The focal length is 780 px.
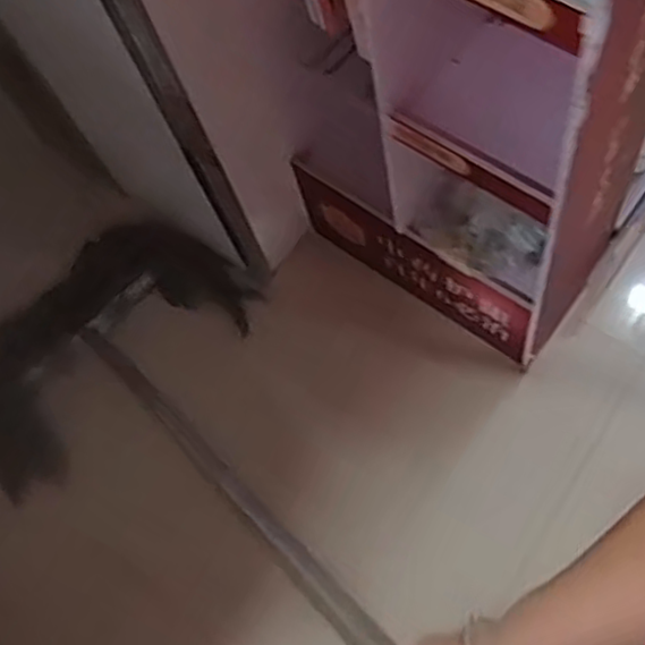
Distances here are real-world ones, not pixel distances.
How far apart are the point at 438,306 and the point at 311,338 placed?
0.244 meters

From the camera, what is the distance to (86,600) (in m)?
1.328

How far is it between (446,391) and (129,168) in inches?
28.07

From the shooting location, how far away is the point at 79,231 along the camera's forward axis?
173.7cm

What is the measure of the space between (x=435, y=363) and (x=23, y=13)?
0.865 m

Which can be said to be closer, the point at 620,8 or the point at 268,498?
the point at 620,8

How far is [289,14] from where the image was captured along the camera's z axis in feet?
3.485

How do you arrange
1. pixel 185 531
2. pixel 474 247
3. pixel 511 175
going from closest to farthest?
pixel 511 175
pixel 474 247
pixel 185 531

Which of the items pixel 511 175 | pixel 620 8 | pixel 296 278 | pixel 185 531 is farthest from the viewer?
pixel 296 278

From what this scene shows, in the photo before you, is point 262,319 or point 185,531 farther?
point 262,319

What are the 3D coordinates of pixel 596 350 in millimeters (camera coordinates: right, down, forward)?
(504, 52, 1393)

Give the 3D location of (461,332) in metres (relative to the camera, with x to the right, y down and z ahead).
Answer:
(0.259, 0.018, 1.422)

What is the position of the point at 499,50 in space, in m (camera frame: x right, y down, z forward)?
(0.220, -0.337, 0.929)

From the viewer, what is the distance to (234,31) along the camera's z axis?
1067 millimetres

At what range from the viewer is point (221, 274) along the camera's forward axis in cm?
160.5

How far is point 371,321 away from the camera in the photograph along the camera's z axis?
1457 millimetres

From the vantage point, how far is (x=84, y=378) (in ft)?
4.947

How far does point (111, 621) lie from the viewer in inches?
51.74

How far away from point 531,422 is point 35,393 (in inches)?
36.41

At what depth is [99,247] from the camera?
5.145 ft

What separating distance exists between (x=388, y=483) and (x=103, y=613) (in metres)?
0.506

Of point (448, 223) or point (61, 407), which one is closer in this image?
point (448, 223)

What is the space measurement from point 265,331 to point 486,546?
1.836ft
